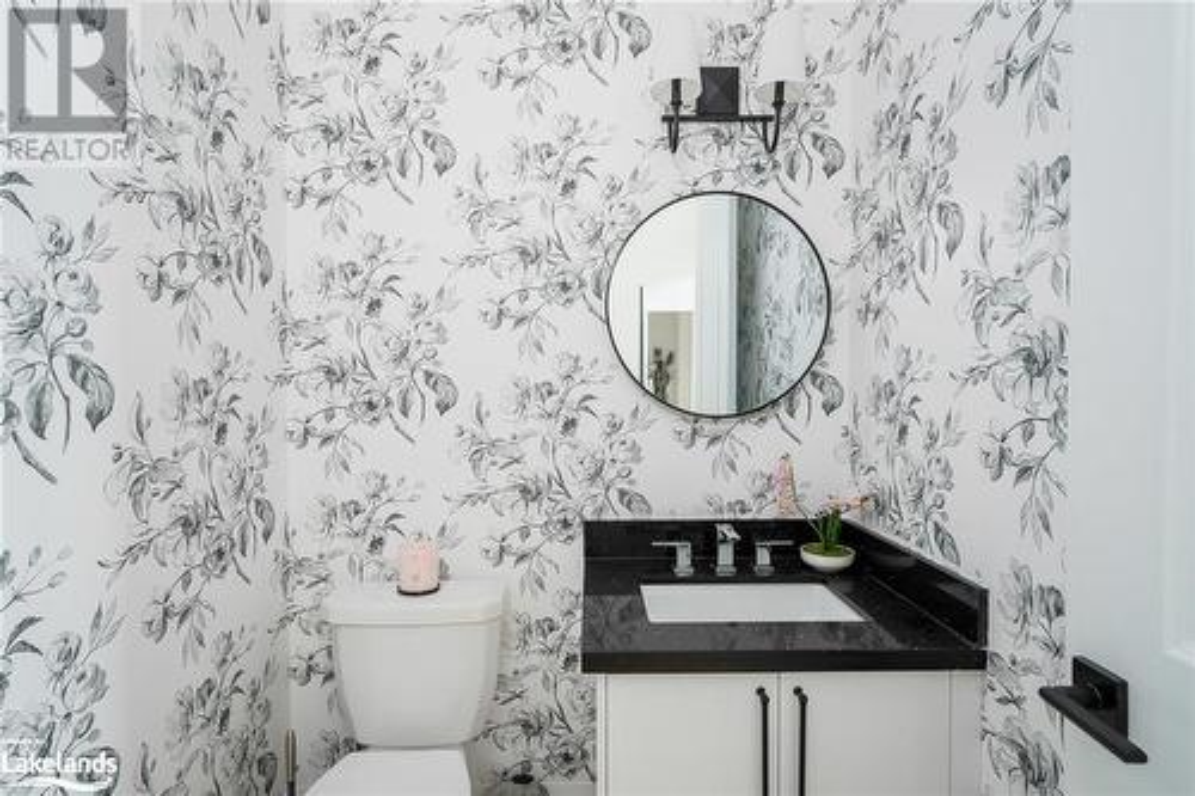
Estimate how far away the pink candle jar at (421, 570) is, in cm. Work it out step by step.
Edges: (418, 538), (418, 596)
Real size ~ 14.2 cm
Apparent size = 596 - 538 = 58 px
Focal length ~ 680 px
Depth = focal length * real size / apparent size = 680 * 14.2 / 58 = 166.5 cm
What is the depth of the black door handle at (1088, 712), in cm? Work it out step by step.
Edges: (1046, 685), (1146, 763)
Real size ~ 13.0 cm
Apparent size = sqrt((1146 - 1046)**2 + (763 - 685)**2) = 127 px
Depth = focal length * real size / apparent size = 680 * 13.0 / 127 = 69.6 cm
